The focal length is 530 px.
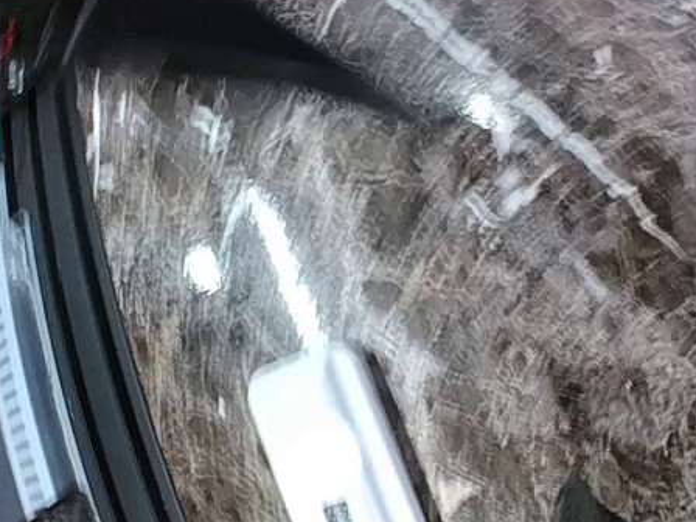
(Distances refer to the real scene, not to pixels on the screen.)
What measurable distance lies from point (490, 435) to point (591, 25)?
0.569 feet

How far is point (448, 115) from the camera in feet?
0.700

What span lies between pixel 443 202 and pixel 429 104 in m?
0.044

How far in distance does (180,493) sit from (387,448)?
0.110 meters

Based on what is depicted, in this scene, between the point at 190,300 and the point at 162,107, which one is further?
the point at 162,107

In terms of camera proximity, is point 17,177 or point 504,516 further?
point 17,177

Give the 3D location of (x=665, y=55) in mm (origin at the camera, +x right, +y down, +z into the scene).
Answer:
(134, -85, 185)

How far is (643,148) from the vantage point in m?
0.184

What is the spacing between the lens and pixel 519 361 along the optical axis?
18.9 cm

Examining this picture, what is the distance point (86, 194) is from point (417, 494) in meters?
0.234

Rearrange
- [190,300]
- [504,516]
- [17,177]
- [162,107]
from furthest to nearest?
[17,177] → [162,107] → [190,300] → [504,516]

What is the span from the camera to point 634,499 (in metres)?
0.166

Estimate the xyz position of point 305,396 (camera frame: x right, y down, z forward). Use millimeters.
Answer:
(-16, 51, 195)

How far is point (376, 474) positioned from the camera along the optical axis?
0.598 feet

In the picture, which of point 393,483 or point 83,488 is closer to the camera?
point 393,483

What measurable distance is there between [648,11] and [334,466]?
0.747ft

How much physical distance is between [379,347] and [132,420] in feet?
0.435

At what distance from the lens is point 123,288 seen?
0.841 feet

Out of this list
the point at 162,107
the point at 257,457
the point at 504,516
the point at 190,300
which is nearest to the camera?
the point at 504,516

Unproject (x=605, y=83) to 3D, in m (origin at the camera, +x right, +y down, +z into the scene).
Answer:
(0.106, -0.072, 0.193)

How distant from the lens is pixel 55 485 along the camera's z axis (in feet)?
0.823

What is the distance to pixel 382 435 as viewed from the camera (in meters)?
0.189

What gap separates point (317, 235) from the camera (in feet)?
0.737
